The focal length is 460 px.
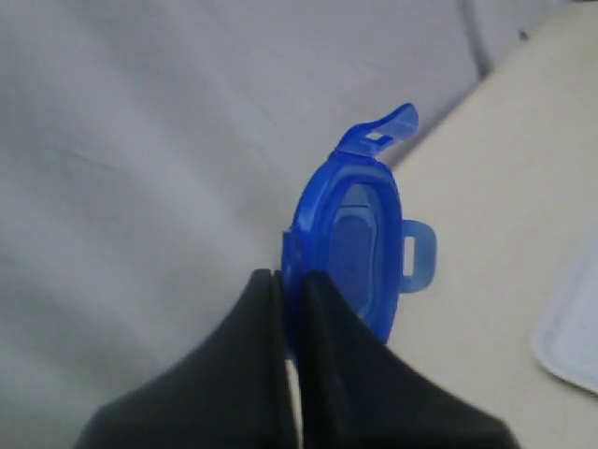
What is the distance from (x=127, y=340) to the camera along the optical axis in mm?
568

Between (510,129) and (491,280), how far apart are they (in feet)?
0.946

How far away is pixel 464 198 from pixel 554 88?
0.852ft

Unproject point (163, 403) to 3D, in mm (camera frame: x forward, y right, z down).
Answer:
(59, -17, 25)

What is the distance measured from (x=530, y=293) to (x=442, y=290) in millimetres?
89

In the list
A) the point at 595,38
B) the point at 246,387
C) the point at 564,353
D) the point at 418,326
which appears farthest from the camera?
the point at 595,38

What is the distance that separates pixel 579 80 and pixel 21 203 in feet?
2.504

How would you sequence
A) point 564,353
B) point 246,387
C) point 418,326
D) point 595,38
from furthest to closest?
point 595,38 → point 418,326 → point 564,353 → point 246,387

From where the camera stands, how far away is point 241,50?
0.562m

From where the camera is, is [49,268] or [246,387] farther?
[49,268]

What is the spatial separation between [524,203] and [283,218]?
312mm

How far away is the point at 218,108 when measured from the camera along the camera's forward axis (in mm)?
565

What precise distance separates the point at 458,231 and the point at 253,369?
54.7cm

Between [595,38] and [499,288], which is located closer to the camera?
[499,288]

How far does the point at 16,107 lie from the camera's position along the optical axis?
45.4cm

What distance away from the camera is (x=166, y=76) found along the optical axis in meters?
0.522

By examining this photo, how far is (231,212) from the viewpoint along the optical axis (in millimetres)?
609

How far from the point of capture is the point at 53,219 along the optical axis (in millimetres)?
493

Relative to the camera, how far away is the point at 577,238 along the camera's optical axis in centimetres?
48.9

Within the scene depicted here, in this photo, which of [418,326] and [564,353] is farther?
[418,326]

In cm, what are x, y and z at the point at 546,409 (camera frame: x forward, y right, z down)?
(38.1, 20.4, 16.8)

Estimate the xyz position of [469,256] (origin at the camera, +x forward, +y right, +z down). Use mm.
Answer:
(538, 201, 62)

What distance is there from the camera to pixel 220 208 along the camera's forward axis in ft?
1.966
